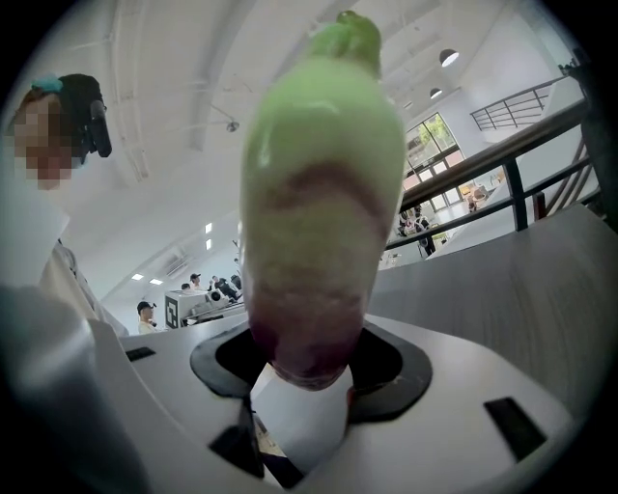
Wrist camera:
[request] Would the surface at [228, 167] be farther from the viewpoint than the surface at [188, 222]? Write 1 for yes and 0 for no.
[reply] 1
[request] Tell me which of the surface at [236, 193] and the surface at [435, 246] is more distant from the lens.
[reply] The more distant is the surface at [435, 246].
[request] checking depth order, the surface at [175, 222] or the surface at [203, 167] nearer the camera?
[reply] Looks like the surface at [175, 222].
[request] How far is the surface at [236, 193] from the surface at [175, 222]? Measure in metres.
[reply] I get 1.3 m.
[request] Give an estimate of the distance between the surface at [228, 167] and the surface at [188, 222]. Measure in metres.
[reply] ~1.4 m
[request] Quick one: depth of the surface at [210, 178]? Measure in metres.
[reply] I'd say 2.4 m.
